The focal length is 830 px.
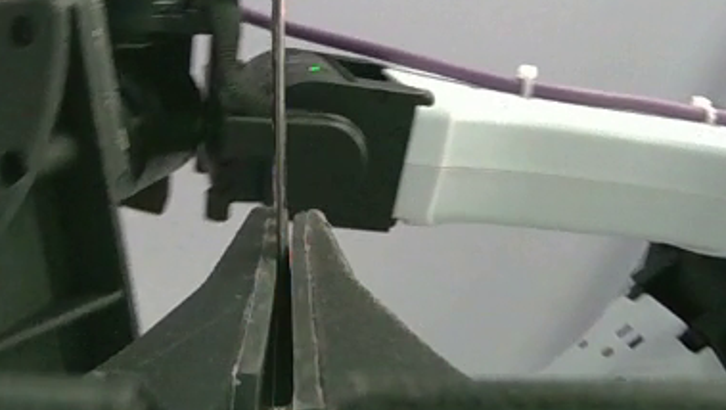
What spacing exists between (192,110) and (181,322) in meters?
0.226

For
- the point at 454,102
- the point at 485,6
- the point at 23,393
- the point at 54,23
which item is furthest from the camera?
the point at 485,6

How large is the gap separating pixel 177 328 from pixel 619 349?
373 mm

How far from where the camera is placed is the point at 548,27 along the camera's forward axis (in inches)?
27.36

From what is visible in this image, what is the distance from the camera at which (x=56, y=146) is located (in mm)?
199

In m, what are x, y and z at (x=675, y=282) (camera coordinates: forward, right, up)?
(0.434, 0.157, -0.038)

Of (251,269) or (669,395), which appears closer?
(669,395)

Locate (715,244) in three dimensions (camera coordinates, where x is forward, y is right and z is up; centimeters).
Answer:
(38.2, 15.6, -1.6)

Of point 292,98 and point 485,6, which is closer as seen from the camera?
point 292,98

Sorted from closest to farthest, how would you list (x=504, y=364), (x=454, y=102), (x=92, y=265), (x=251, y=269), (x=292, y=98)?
(x=251, y=269) < (x=92, y=265) < (x=292, y=98) < (x=454, y=102) < (x=504, y=364)

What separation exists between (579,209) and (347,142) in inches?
4.55

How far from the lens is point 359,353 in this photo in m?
0.086

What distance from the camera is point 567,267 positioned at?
76.3 centimetres

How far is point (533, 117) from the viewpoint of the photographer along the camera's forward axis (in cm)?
34.0

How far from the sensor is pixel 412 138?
1.047ft

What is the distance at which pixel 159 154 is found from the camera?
29.1 cm

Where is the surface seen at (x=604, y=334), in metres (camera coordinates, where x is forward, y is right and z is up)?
(0.439, 0.122, -0.065)

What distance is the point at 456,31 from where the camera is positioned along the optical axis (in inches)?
26.88

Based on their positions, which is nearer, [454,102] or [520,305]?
[454,102]

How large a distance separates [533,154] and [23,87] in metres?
0.215

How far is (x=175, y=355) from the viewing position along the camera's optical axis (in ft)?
0.274

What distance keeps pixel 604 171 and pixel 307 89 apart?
13.7cm

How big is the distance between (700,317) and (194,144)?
262mm
